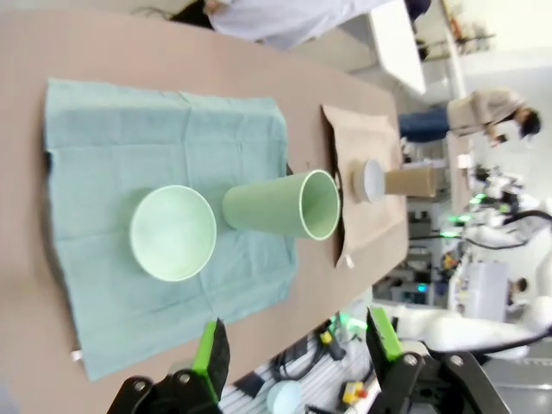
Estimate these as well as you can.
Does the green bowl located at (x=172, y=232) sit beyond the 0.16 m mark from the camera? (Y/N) Y
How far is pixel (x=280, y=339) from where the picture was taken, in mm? I'd say 603 mm.
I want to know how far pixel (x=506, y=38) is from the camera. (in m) Somewhere near 2.563 m.
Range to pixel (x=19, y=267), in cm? Its depth is about 26.3 cm.
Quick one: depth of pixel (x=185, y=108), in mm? 425 mm from the camera.
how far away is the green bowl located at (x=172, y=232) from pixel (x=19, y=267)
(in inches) That's roughly 8.0 in.
